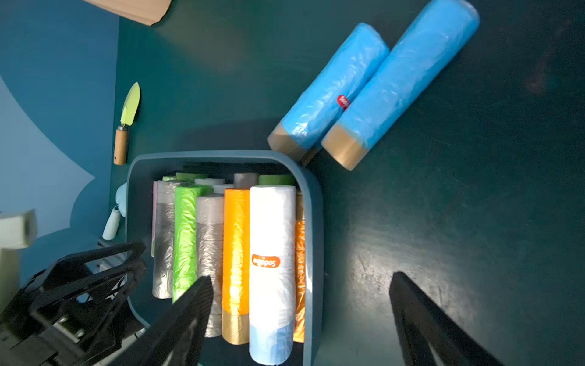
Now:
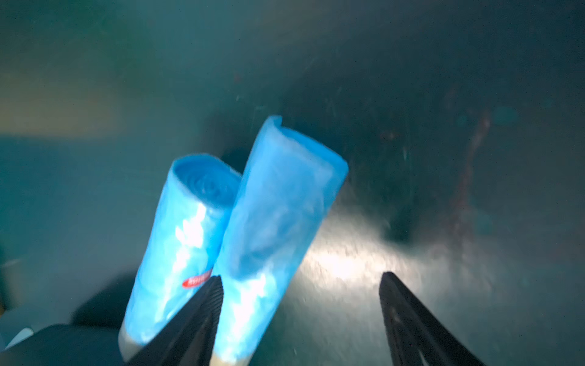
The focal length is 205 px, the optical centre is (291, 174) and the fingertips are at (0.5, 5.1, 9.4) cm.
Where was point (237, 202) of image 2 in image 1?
[402, 40]
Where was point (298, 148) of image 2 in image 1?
[455, 4]
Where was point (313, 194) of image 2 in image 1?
[457, 28]
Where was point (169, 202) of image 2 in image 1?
[356, 39]
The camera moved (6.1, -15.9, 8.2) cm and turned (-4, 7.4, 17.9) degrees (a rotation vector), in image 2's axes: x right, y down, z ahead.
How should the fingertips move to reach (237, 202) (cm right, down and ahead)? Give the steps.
Same point in image 1: (402, 40)
Lens distortion: small, but non-square pixels can throw off triangulation
Estimated depth ~ 10.1 cm
Right of the camera = (x - centre x) * depth / focal length = (237 - 291) * 10.1 / 205 = -2.7 cm
Down from the camera = (y - centre y) * depth / focal length = (202 - 174) * 10.1 / 205 = 1.4 cm
Offset = (right, down, depth) - fingertips = (-2.7, 1.4, 10.1) - (0.5, 5.1, 9.4) = (-3.2, -3.7, 0.7) cm
Between the fingers? no
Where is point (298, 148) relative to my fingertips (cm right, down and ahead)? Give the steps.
Same point in image 1: (455, 4)
Lens distortion: small, but non-square pixels can throw off triangulation
Estimated depth ~ 8.0 cm
Right of the camera = (x - centre x) * depth / focal length = (298 - 291) * 8.0 / 205 = 0.3 cm
Down from the camera = (y - centre y) * depth / focal length = (148 - 174) * 8.0 / 205 = -1.0 cm
Offset = (right, down, depth) - fingertips = (0.3, -1.0, 8.0) - (0.5, 5.1, 9.4) = (-0.2, -6.1, -1.4) cm
Between the fingers? no
